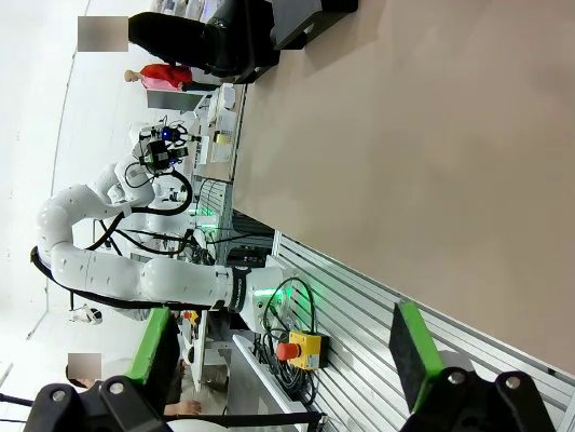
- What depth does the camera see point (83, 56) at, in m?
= 4.420
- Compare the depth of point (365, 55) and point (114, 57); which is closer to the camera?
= point (365, 55)
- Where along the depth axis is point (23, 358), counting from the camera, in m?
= 3.357
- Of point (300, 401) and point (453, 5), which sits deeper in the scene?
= point (300, 401)
